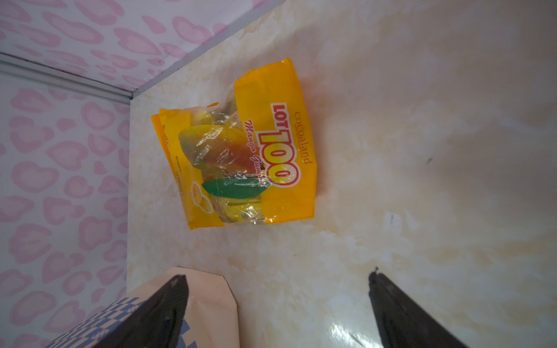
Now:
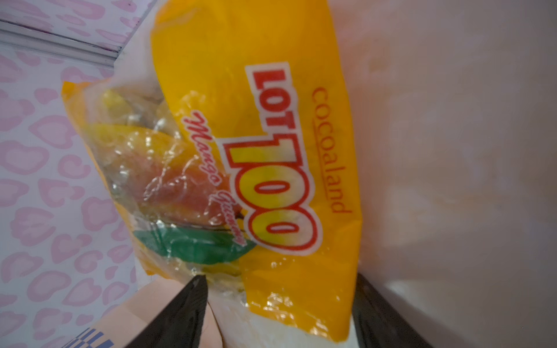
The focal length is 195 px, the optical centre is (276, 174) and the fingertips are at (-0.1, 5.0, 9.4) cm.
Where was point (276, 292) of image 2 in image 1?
[278, 209]
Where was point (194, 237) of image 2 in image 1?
[238, 183]
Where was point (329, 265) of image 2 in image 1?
[303, 191]
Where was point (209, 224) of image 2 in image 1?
[247, 173]
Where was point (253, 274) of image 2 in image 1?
[267, 201]
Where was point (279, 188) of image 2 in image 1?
[281, 153]
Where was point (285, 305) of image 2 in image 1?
[282, 215]
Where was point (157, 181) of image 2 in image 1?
[227, 150]
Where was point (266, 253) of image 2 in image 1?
[274, 188]
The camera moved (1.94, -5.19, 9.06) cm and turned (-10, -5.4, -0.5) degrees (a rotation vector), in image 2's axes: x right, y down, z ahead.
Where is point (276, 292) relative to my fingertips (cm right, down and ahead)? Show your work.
In image 1: (278, 209)
Lens distortion: small
With the camera's turn undone = (278, 209) rotated by (10, 5.4, 0.5) degrees = (296, 175)
Shift in y = 175 - 292 = -117 px
Pixels from centre = 175 - 174 = 1 px
Depth = (focal length * move down - pixels from centre * move ahead) / shift = (195 * (-5.19) - 1 * 9.06) / (-117) = (-1012.05 - 9.06) / (-117) = -1021.11 / (-117) = 8.7 cm
Right of the camera ≈ 0.0 cm
Down from the camera ≈ 4.9 cm
From the fingertips = (right, down, depth) - fingertips = (0.0, 4.9, 8.7) - (-0.1, 5.0, 9.4) = (0.1, -0.1, -0.7) cm
Between the fingers? yes
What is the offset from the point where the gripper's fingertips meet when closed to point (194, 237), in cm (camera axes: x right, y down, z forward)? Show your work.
In image 1: (238, 183)
Lens distortion: small
With the camera's turn undone = (238, 183) rotated by (10, 5.4, 0.5) degrees = (257, 149)
Shift in y = 149 - 237 = -88 px
Pixels from centre = 149 - 174 = -25 px
Depth = (focal length * move down - pixels from centre * move ahead) / shift = (195 * (-5.19) - (-25) * 9.06) / (-88) = (-1012.05 - (-226.5)) / (-88) = -785.55 / (-88) = 8.9 cm
Right of the camera ≈ -3.8 cm
Down from the camera ≈ 2.7 cm
From the fingertips = (right, down, depth) - fingertips = (-3.8, 2.7, 8.9) - (-0.1, 5.0, 9.4) = (-3.7, -2.3, -0.5) cm
Between the fingers? no
